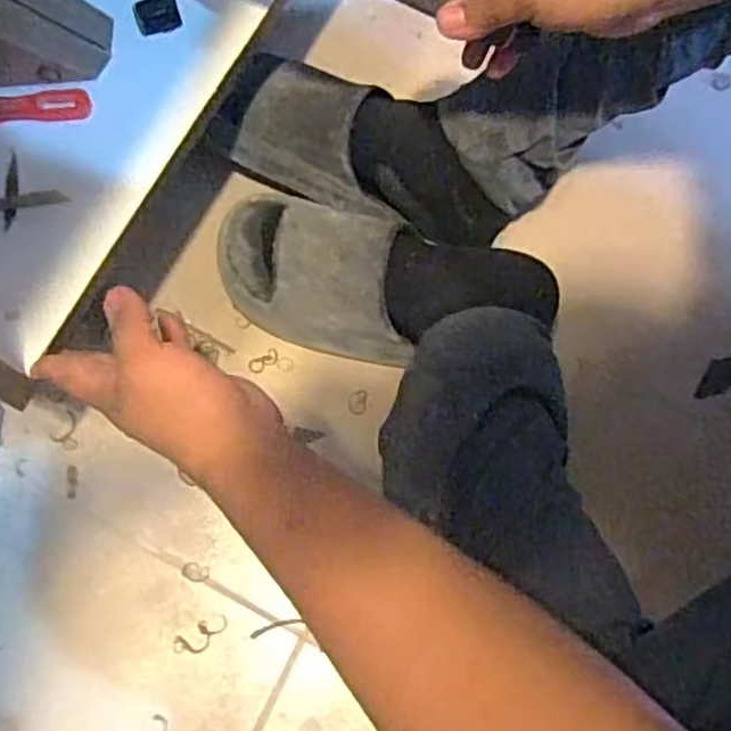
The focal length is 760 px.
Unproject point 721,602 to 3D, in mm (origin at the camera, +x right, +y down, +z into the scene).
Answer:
(168, 113, 388)

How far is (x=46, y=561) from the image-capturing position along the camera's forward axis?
59.8cm

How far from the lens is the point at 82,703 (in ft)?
1.870

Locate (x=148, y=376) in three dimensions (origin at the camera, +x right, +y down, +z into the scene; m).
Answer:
(-0.111, 0.005, 0.379)

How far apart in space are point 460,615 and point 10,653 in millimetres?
423

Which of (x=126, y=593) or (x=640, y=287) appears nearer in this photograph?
(x=126, y=593)

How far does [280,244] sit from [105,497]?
251 mm

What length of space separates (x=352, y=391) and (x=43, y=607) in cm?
29.9

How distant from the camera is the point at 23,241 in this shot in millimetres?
488

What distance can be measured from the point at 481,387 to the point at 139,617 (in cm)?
32.1

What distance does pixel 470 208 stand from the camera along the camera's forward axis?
62.8 centimetres

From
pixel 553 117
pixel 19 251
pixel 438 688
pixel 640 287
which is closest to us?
pixel 438 688

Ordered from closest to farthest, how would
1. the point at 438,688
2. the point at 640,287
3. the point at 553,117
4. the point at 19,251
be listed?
the point at 438,688 < the point at 19,251 < the point at 553,117 < the point at 640,287

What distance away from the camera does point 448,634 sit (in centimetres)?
30.5

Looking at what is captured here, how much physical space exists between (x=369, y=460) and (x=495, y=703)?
34.7 centimetres

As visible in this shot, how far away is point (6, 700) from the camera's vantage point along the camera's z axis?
1.846ft

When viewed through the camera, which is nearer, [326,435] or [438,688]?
[438,688]

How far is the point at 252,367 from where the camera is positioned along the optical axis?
0.644m

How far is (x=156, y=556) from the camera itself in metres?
0.607

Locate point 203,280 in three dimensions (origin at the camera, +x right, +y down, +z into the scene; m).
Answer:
(-0.146, -0.076, 0.661)

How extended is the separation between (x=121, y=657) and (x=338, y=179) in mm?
418

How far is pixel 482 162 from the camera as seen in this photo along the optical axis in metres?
0.591

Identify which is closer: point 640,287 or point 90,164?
point 90,164
